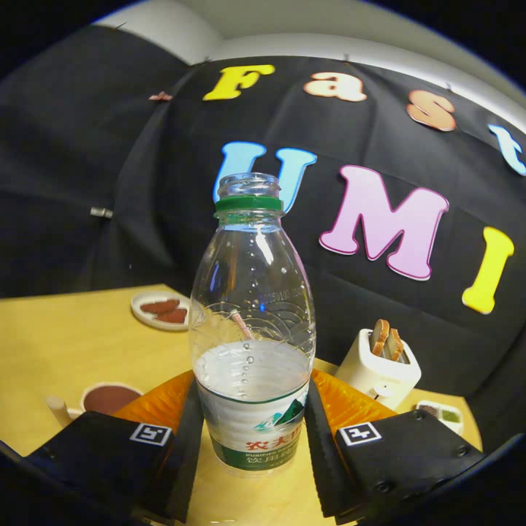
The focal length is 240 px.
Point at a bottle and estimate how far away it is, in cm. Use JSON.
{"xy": [252, 313], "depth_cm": 9.4}
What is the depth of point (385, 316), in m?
0.58
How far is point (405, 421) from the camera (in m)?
0.06
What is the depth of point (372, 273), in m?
0.59
